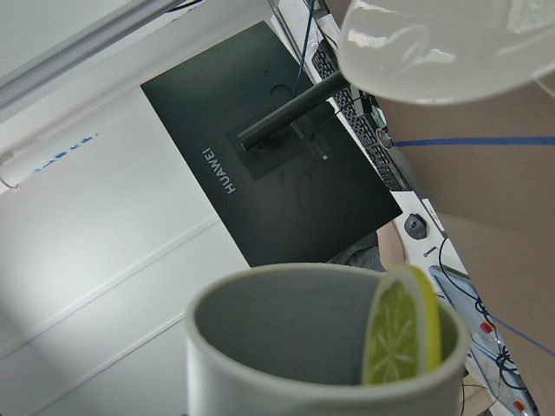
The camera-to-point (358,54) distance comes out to 13 cm.
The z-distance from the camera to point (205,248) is 257 cm.
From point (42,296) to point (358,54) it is 273 cm.
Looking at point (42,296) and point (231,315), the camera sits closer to point (231,315).
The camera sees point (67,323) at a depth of 242 cm.
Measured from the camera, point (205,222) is 256 cm away.
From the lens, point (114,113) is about 206 cm away.
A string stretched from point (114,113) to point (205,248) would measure 98 cm.
